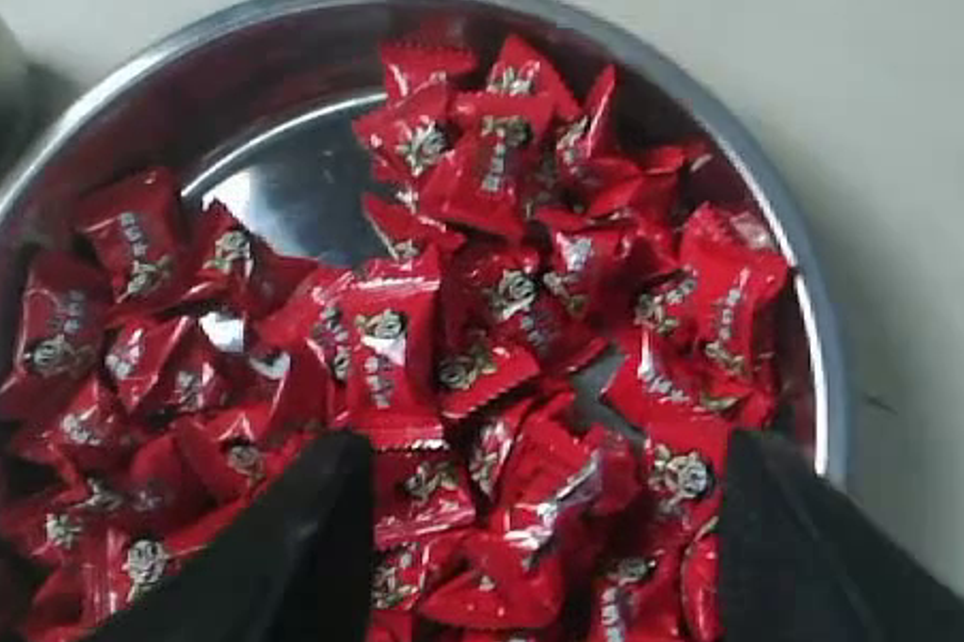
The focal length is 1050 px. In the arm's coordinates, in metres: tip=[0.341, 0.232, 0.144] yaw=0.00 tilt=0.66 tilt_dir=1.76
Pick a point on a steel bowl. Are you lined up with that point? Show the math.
Steel bowl: at (246, 99)
Going straight down, the gripper lands at: (623, 521)
Offset right in the image ~ -0.110 m
Offset up in the image ~ 0.118 m
Image right, in the arm's axes = (cos(yaw), sin(yaw)) = (cos(0.00), sin(0.00)) = (1.000, 0.000)
Image up, in the arm's axes = (-sin(yaw), cos(yaw)) = (0.000, 1.000)
Move = offset right * image right + offset up * image up = -0.110 * (1.000, 0.000) + 0.118 * (0.000, 1.000) = (-0.110, 0.118) m
Target = tip + move = (0.341, 0.232) + (-0.110, 0.118) = (0.231, 0.350) m
Distance to move = sqrt((-0.110)**2 + 0.118**2) = 0.161 m
Lined up (within 0.02 m)? 0.161 >= 0.02, so no
